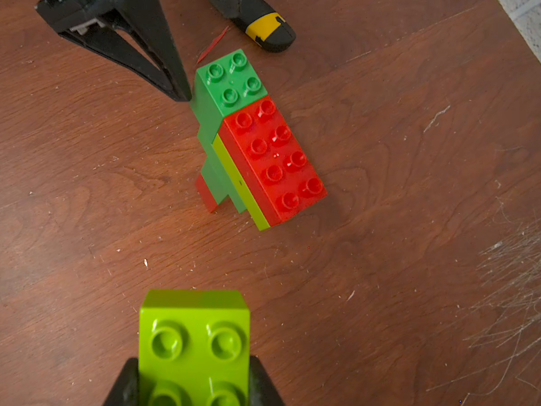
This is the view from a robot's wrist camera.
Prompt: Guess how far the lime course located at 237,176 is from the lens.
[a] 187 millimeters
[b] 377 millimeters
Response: [a] 187 millimeters

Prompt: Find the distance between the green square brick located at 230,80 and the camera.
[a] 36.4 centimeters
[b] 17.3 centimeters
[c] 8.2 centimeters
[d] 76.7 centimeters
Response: [b] 17.3 centimeters

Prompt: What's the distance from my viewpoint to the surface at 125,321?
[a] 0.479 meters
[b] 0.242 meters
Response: [b] 0.242 meters

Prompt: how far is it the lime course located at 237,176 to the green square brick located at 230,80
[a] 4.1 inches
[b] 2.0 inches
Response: [b] 2.0 inches

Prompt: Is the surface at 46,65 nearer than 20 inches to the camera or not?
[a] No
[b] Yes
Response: [b] Yes

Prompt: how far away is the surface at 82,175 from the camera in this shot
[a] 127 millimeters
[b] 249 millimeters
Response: [b] 249 millimeters

